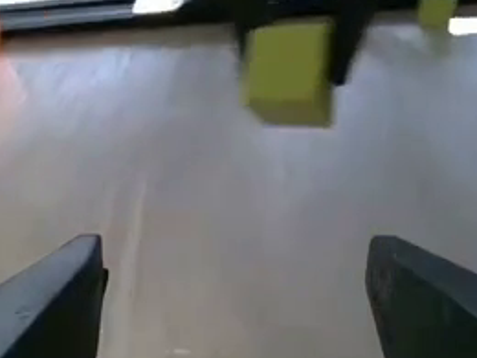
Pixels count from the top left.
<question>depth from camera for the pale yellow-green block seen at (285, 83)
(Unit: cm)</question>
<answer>21.9 centimeters.</answer>
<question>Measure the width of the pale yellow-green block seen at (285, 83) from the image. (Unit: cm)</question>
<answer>3.0 centimeters.</answer>
